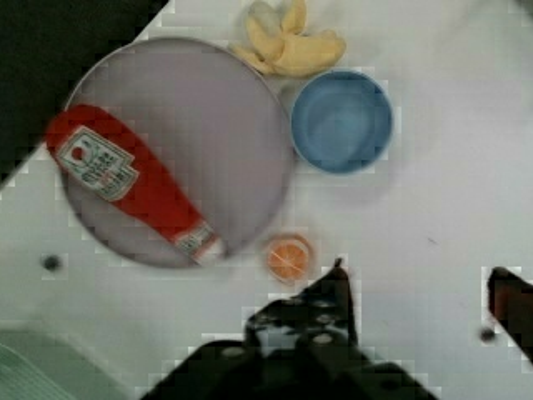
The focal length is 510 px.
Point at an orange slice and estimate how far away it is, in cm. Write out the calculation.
Position in the image: (288, 257)
Endpoints: (288, 234), (288, 284)
Size in pixels = 284 − 234 = 50 px
Actual size ≈ 5.7 cm
Distance from the camera = focal length × actual size / size in pixels = 510 × 5.7 / 50 = 58.1 cm
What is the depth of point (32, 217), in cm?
59.4
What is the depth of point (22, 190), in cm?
59.5
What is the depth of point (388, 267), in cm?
59.5
